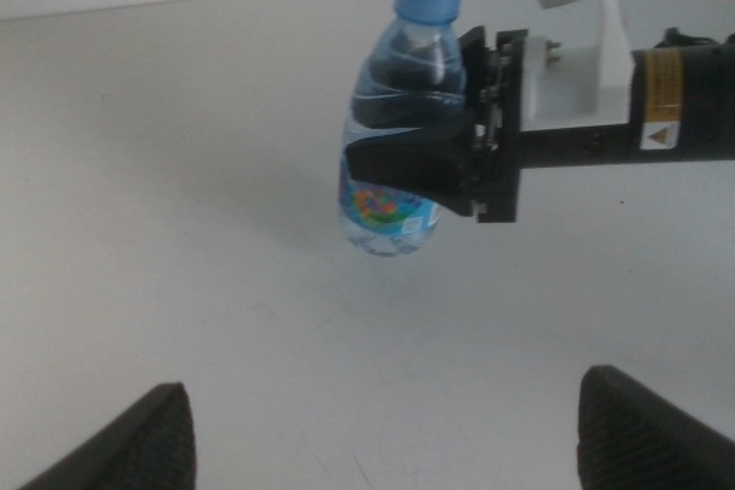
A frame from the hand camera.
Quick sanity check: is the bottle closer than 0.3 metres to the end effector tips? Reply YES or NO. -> YES
